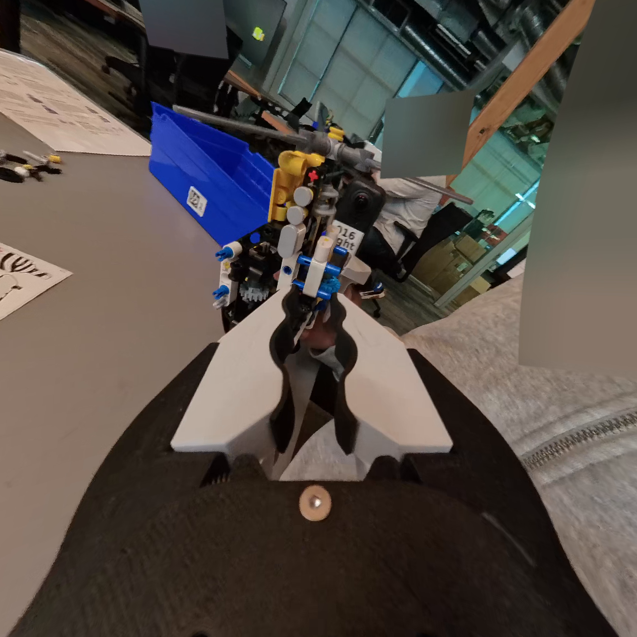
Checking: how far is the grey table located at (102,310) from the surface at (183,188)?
28.1cm.
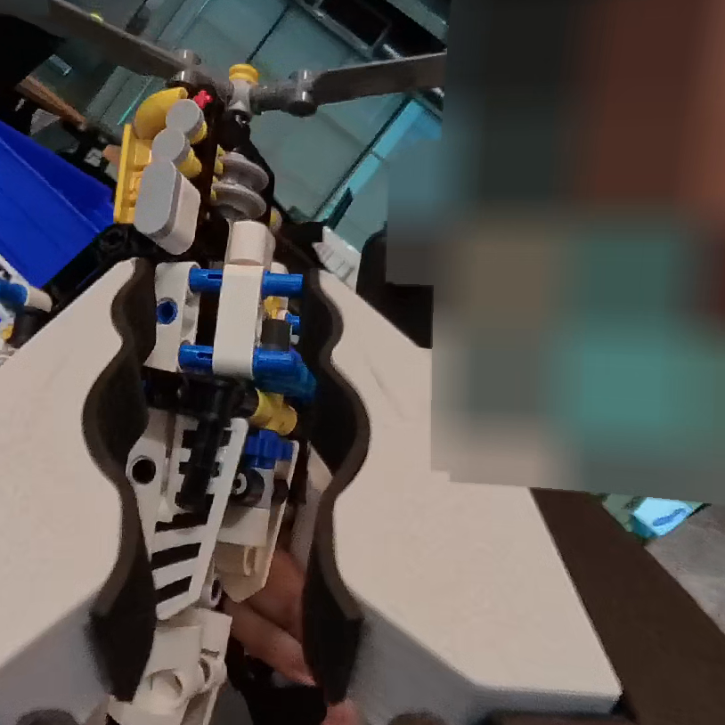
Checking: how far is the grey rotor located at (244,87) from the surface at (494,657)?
13.0cm.
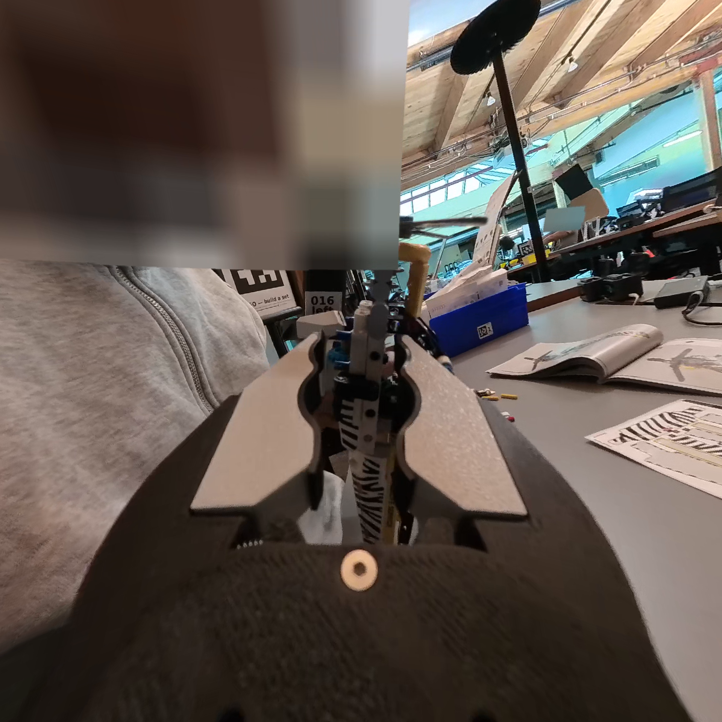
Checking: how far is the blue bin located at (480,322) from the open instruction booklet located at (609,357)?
36.1cm.
